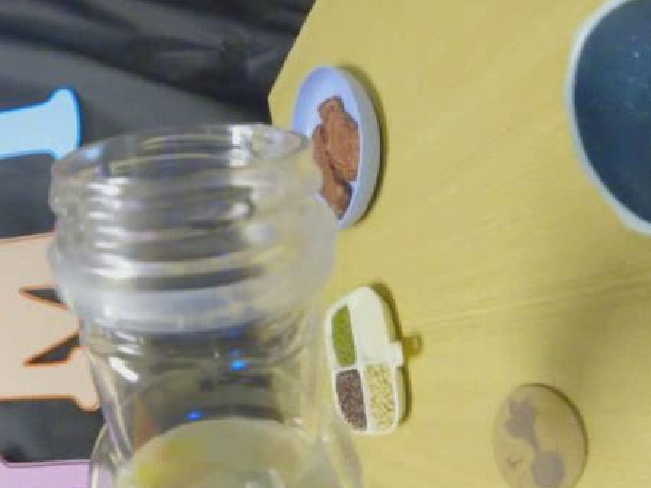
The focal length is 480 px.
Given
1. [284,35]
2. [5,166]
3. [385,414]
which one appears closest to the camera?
[385,414]

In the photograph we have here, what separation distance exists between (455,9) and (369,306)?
324 millimetres

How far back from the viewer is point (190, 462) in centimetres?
8.3

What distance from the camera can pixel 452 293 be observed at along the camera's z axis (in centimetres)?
36.7

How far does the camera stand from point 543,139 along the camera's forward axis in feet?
0.916

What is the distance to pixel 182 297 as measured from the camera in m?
0.070

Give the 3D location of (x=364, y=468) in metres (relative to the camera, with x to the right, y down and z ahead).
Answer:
(0.051, 0.274, 0.463)

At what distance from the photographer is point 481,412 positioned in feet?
1.048

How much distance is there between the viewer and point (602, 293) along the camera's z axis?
9.38 inches

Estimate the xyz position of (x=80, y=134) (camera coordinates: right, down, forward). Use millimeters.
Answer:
(-442, -249, 789)

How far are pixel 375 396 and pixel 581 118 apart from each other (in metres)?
0.351

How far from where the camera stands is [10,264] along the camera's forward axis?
0.672 meters

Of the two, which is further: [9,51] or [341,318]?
[9,51]

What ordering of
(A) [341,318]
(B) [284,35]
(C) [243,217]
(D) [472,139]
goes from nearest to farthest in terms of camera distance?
(C) [243,217] < (D) [472,139] < (A) [341,318] < (B) [284,35]

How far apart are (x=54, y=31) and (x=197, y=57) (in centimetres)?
36.1

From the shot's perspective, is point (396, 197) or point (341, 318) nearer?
point (396, 197)

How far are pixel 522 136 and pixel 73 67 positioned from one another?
89.6 centimetres

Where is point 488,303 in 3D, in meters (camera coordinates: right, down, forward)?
(0.118, 0.045, 0.327)

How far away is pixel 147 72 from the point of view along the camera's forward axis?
34.22 inches

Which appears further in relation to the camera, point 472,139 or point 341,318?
point 341,318

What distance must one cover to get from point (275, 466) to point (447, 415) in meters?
0.308

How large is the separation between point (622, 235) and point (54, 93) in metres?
0.965

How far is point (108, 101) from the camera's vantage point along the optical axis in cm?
82.0
